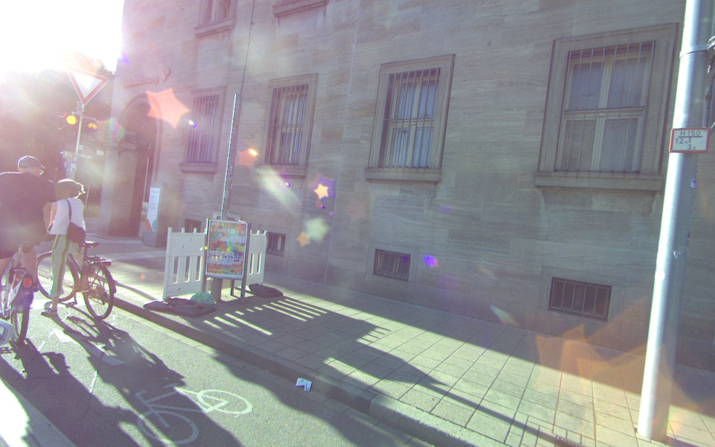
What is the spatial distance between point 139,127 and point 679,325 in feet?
53.0

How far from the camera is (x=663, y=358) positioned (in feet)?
17.2

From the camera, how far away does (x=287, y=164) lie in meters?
9.15

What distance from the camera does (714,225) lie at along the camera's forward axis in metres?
5.05

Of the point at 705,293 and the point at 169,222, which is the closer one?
the point at 705,293

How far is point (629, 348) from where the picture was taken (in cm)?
545

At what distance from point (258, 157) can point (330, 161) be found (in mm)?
2420

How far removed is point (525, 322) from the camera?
620 cm

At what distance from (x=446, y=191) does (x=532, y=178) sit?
1.50 m

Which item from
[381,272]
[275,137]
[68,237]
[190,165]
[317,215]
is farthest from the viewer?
[190,165]

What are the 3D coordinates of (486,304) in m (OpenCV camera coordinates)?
(2.27, 1.21, 6.54)

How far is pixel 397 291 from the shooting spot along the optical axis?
7.44m

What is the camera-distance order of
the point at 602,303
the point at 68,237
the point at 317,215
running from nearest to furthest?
the point at 68,237 < the point at 602,303 < the point at 317,215

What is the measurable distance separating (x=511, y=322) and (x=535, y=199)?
2052 millimetres

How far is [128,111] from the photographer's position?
1330cm

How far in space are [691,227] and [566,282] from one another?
3130 millimetres

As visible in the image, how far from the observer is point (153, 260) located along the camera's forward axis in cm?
939

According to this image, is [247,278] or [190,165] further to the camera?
[190,165]

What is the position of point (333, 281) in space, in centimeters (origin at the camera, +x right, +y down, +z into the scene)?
(-57, 103, 827)

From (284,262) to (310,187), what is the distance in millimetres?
1874

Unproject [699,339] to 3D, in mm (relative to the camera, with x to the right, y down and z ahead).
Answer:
(4604, 1376, 4970)

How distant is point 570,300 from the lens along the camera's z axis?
6039mm

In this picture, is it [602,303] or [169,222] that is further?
[169,222]
